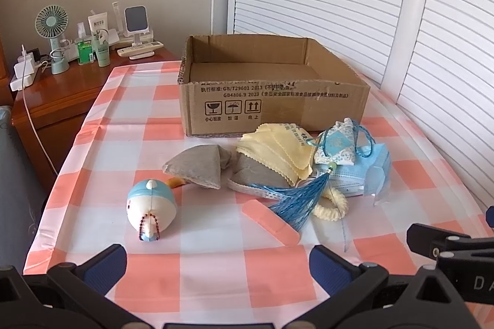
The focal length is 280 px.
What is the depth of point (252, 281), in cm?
21.7
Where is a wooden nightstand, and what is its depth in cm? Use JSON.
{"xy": [63, 86], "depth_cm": 60.9}
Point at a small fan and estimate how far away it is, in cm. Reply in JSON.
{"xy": [51, 26], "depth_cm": 59.9}
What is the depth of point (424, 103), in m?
0.433
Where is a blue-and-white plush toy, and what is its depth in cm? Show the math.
Pixel: (151, 208)
Edges: (142, 180), (160, 234)
Span in pixels = √((160 - 142)² + (234 - 180)²) = 57 px
Actual span ≈ 4.9 cm
Distance = focal length × actual span / span in pixels = 280 × 4.9 / 57 = 24.1 cm
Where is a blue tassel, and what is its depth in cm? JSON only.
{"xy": [302, 202], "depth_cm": 26.5}
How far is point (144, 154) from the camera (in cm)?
33.2
